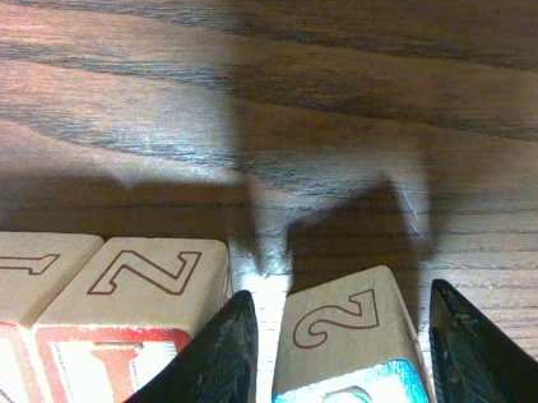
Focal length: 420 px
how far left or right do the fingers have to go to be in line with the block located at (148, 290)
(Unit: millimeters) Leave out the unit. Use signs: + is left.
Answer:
37
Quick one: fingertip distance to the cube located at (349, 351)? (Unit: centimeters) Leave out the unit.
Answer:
1.5
